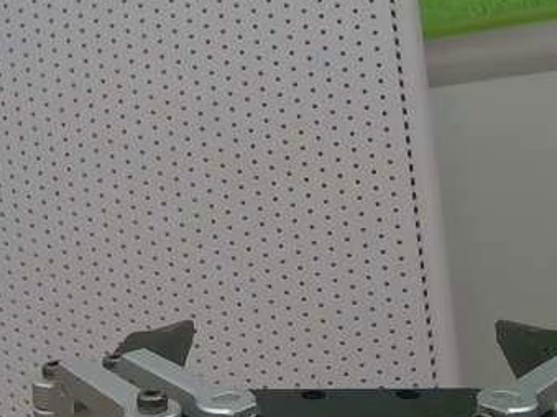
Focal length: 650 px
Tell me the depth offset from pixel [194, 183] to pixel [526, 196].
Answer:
0.420 m
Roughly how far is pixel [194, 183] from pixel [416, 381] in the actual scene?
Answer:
0.302 m
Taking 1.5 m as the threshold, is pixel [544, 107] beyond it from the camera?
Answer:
No
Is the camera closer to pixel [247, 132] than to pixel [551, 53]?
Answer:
Yes
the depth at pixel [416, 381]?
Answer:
0.644 m
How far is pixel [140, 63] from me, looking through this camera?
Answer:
0.681 m
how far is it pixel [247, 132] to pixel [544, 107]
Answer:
0.647 m
